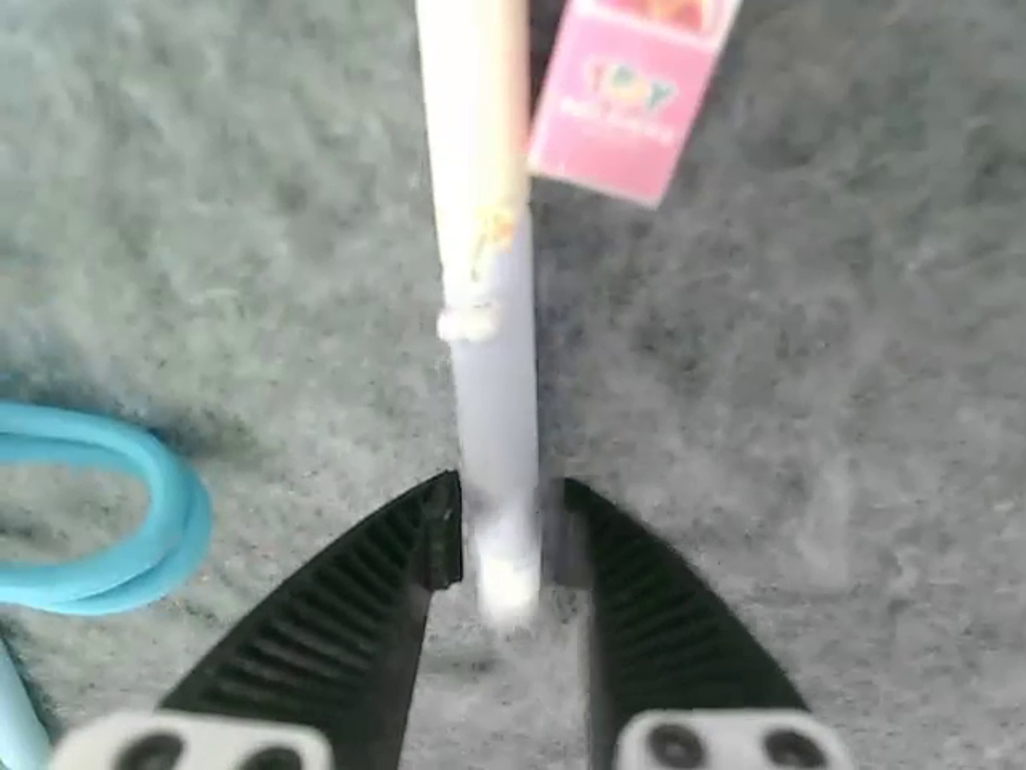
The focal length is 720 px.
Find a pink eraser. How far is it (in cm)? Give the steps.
Location: (635, 71)
Edge pixels: (548, 61), (699, 105)
Size in pixels = √((699 - 548)² + (105 - 61)²) = 157 px
Physical size ≈ 1.7 cm
Depth = focal length · physical size / size in pixels = 720 · 1.7 / 157 = 7.8 cm
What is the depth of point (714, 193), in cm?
9.9
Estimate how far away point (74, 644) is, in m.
0.169
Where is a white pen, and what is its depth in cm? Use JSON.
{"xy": [480, 239], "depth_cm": 9.6}
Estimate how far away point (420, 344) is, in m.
0.116
